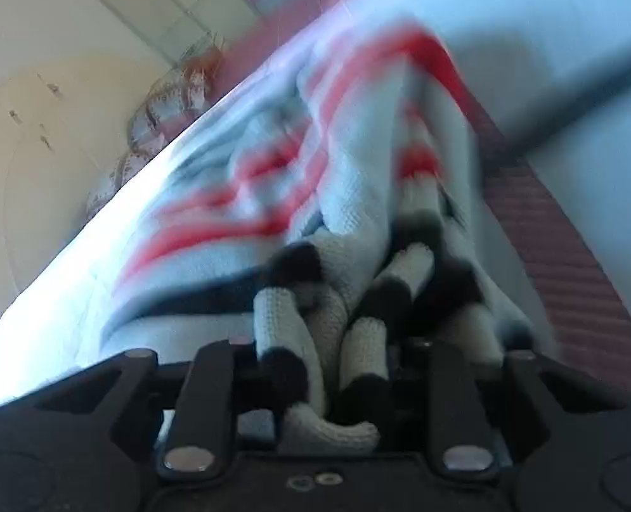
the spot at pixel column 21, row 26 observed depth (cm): 166
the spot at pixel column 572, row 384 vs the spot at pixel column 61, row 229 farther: spot at pixel column 61, row 229
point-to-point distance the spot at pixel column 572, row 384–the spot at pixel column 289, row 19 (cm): 178
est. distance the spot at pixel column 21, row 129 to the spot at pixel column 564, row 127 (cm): 176
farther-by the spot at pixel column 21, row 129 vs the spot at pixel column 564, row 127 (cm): 126
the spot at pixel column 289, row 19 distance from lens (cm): 160
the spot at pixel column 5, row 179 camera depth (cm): 130
